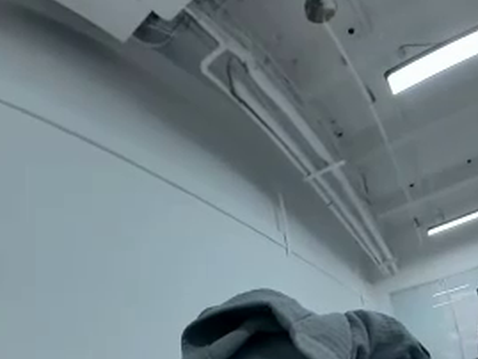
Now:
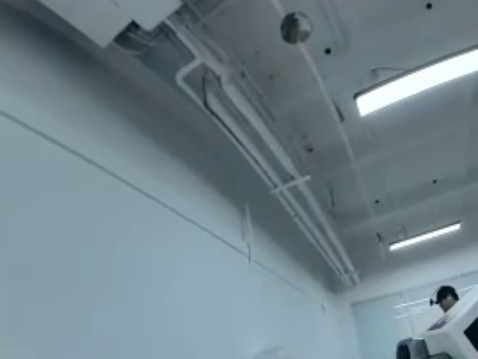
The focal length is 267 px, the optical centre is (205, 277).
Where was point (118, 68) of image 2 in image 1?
[139, 62]
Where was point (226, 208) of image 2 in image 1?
[259, 198]
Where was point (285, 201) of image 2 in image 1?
[319, 188]
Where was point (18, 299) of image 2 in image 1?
[54, 299]
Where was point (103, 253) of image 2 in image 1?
[140, 248]
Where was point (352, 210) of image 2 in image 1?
[388, 195]
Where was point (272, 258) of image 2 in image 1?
[308, 248]
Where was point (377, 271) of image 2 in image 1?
[415, 257]
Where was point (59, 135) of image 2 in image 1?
[87, 131]
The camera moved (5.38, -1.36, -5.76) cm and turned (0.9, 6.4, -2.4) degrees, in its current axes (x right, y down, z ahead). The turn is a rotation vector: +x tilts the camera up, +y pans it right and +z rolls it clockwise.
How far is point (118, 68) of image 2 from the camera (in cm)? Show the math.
In image 1: (139, 62)
Lens distortion: too large to triangulate
Depth by eye ≈ 164.8 cm
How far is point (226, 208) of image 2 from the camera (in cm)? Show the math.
In image 1: (259, 198)
Lens distortion: small
Corrected for the turn = (259, 198) rotated by (-0.9, -6.4, 2.4) degrees = (231, 205)
Shift in x = 231 - 226 = 5 px, too small to triangulate
Depth by eye ≈ 237.3 cm
